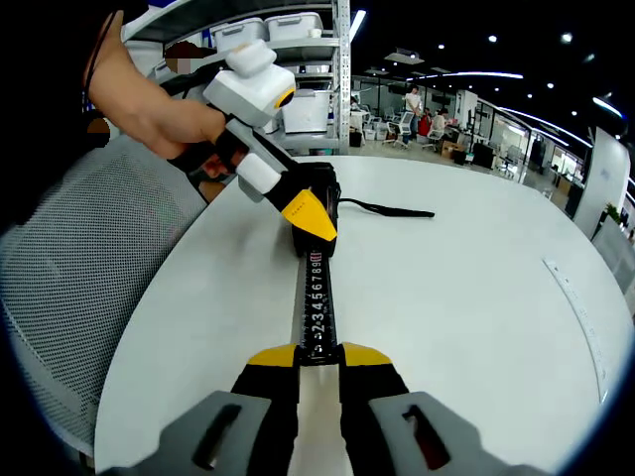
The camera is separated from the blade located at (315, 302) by 15 cm.
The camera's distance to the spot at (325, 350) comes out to 11 cm.
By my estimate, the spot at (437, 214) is 30 cm from the camera.
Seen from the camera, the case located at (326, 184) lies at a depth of 20 cm.
